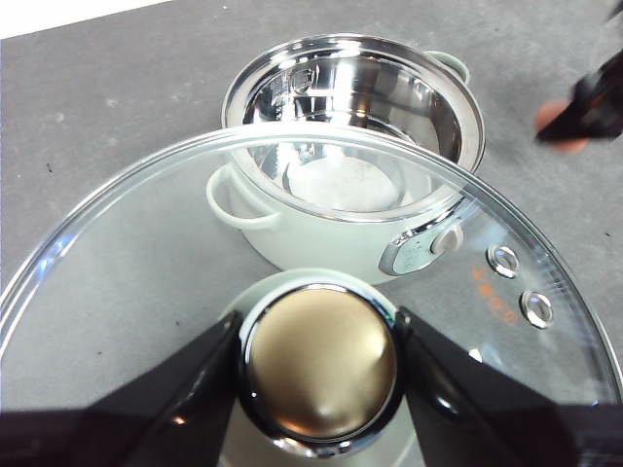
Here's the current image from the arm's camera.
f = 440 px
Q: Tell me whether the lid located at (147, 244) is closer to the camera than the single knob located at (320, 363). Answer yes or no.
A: No.
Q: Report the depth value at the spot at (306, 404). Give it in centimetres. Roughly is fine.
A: 10
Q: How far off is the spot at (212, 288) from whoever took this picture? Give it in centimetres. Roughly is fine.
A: 46
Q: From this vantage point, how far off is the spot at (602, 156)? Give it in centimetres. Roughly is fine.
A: 57
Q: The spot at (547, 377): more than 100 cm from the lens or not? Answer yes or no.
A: No.
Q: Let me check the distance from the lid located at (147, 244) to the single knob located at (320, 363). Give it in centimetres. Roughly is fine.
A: 42
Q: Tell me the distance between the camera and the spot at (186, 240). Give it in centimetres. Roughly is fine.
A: 48
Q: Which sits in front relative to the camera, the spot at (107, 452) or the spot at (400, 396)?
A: spot at (107, 452)
